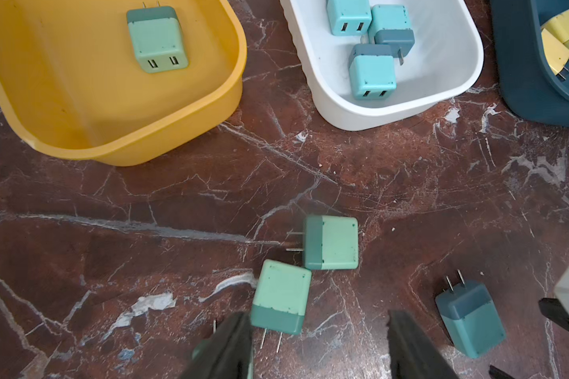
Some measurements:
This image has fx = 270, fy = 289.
gripper-closest of the yellow bin seen at x=170, y=144 and the dark blue bin seen at x=556, y=110: The yellow bin.
lateral correction for the white bin seen at x=392, y=114: Right.
fingers-to-white bin seen at x=392, y=114 vertical offset, tool frame: Up 2.9 cm.
